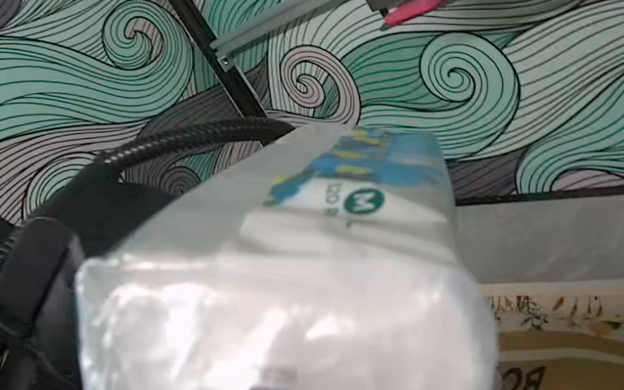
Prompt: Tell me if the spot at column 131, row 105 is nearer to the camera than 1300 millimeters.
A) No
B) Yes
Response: B) Yes

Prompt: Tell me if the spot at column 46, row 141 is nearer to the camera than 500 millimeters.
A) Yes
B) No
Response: B) No

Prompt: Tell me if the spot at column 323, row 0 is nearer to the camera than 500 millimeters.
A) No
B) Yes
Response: A) No

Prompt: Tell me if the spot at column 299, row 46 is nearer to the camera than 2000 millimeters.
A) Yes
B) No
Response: A) Yes

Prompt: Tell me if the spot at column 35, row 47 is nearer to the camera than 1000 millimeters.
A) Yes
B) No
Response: A) Yes

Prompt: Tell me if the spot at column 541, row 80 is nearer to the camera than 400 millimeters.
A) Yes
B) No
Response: B) No

